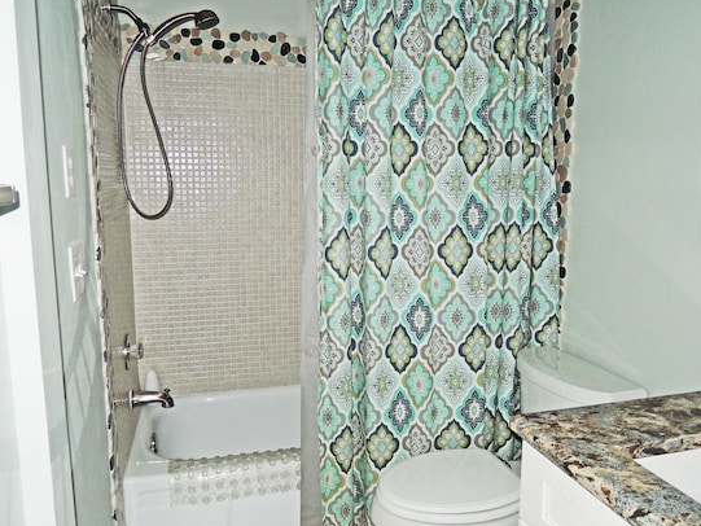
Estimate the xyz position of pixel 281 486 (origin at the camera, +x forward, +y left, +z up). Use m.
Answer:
(2.12, 0.25, -0.81)

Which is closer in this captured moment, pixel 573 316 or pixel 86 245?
pixel 86 245

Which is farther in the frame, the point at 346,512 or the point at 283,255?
the point at 283,255

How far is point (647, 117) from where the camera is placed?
172 cm

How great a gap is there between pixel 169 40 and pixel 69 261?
162 cm

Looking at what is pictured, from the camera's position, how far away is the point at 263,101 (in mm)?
2689

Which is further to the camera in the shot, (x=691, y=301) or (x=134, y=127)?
(x=134, y=127)

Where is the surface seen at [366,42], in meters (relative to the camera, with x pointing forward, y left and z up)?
(1.90, -0.05, 0.71)

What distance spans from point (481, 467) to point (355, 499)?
520mm

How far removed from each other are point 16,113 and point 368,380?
1434mm

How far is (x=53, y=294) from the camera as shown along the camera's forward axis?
3.50 feet

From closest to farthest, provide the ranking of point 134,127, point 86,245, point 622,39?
1. point 86,245
2. point 622,39
3. point 134,127

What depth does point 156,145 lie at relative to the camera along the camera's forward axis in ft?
8.49

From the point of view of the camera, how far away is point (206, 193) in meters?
2.67

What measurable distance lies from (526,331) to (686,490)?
109cm

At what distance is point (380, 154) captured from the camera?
1927 mm

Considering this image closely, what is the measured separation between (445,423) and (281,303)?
1.05 metres

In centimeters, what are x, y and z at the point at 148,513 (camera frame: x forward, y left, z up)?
(204, 70, -87)

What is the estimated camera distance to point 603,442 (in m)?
1.09

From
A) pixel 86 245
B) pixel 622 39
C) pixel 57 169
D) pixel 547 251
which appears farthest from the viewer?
pixel 547 251

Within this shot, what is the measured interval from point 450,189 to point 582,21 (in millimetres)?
715

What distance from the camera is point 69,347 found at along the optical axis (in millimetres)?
1226

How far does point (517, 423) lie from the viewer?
1194mm
